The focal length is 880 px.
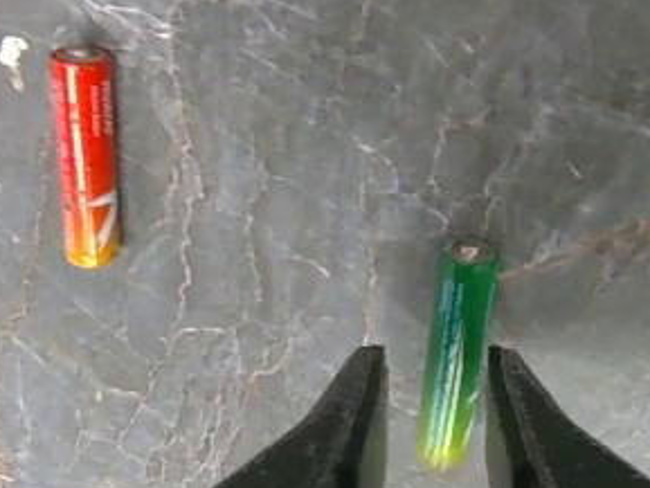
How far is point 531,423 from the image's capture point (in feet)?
0.355

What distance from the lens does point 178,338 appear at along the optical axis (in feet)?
0.636

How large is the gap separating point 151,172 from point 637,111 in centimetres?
9.4

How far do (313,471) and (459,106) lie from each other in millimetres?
69

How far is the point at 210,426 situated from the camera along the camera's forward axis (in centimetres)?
20.2

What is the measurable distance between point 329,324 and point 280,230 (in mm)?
21

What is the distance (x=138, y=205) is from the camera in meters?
0.182

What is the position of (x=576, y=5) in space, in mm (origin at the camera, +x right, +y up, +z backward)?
(37, 35, -126)

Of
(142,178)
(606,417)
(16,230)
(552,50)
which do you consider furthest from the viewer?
(16,230)

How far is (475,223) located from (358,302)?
0.031m

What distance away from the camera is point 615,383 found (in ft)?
0.493

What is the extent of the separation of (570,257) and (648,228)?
14mm

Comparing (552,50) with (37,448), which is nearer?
(552,50)

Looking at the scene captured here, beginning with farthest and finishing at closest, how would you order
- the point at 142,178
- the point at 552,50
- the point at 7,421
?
the point at 7,421 → the point at 142,178 → the point at 552,50

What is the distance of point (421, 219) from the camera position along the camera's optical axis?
15.4 cm

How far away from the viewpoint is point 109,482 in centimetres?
22.8

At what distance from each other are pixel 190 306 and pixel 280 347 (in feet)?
0.070

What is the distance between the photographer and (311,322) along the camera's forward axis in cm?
17.6

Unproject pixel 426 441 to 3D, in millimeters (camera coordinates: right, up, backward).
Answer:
(19, -37, -164)

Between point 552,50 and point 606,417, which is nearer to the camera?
point 552,50

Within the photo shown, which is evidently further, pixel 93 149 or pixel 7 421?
pixel 7 421

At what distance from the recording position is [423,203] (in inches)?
5.99

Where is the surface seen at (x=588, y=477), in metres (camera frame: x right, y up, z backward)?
(0.028, -0.025, -0.090)
